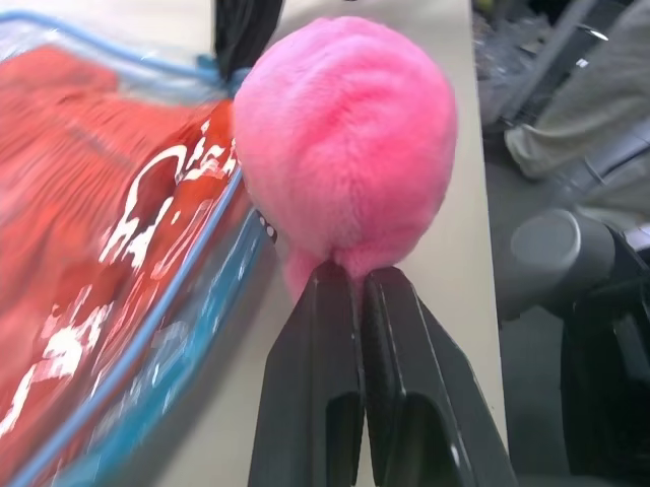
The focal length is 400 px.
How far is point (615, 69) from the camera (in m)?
0.887
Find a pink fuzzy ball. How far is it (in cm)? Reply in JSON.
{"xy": [346, 111], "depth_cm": 7.5}
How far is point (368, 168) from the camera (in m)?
0.073
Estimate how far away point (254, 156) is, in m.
0.082
